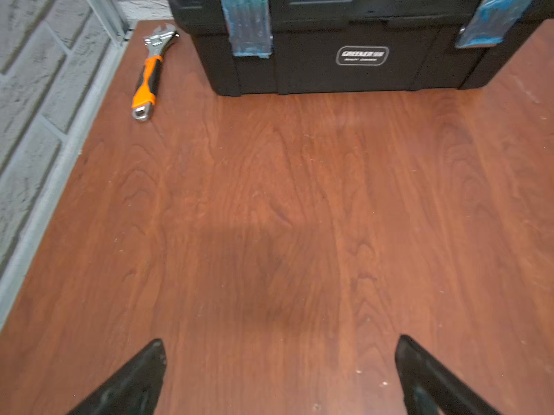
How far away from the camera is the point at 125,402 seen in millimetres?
69

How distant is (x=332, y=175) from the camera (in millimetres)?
293

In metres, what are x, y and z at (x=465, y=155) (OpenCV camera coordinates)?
(0.239, -0.061, 0.290)

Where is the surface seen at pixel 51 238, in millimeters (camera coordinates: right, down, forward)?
(-279, 36, 293)

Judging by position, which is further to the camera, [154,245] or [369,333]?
[154,245]

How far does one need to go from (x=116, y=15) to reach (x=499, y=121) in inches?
25.53

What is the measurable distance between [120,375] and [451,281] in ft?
0.906

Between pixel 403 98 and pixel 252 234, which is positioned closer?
pixel 252 234

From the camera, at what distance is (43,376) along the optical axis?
0.226 m

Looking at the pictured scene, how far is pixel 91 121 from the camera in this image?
0.374 meters

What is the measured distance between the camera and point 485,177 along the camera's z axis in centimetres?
27.5

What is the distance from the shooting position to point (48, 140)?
1.044 ft

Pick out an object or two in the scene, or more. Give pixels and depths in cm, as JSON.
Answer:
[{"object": "orange-handled wrench", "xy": [149, 75], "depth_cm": 38.1}, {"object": "black toolbox", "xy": [351, 46], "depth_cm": 28.1}]

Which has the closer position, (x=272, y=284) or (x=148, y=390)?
(x=148, y=390)

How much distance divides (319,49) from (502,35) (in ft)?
0.658

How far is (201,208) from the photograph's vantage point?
0.946 feet

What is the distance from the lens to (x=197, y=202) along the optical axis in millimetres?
292

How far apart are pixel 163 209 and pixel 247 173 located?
0.365ft
